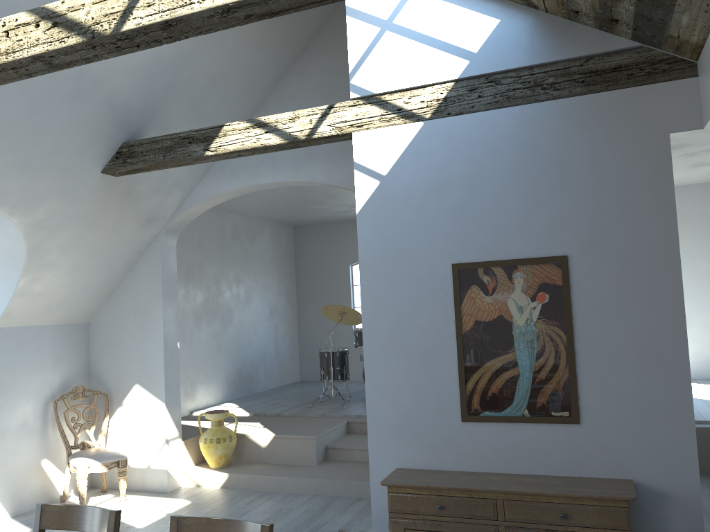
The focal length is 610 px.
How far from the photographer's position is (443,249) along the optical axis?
4163 millimetres

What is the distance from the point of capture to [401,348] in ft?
13.9

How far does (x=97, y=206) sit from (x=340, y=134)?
8.30 ft

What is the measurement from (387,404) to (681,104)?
2.65 m

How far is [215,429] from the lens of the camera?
669cm

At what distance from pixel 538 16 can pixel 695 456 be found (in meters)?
2.87

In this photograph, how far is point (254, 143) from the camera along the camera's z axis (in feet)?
15.6

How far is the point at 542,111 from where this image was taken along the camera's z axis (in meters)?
3.97

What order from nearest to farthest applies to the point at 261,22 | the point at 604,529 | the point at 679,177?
the point at 604,529 → the point at 261,22 → the point at 679,177

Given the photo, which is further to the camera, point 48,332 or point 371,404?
point 48,332

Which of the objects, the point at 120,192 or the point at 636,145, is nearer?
the point at 636,145

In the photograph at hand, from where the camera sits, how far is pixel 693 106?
365cm

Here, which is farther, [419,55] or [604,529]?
[419,55]

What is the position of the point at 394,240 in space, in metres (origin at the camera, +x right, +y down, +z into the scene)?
(0.28, -0.18, 4.29)

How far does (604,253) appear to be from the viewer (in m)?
3.79

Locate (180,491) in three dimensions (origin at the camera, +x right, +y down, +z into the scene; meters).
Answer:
(-1.83, 2.36, 6.44)

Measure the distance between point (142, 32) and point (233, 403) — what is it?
7.09m

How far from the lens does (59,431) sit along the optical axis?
20.6ft

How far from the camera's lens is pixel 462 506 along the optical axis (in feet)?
12.1

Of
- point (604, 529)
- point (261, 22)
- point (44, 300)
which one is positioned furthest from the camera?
point (44, 300)

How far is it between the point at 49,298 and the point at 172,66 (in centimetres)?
271

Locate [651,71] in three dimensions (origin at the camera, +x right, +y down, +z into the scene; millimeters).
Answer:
(1811, -1188, 3756)

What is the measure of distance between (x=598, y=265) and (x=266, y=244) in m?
7.64
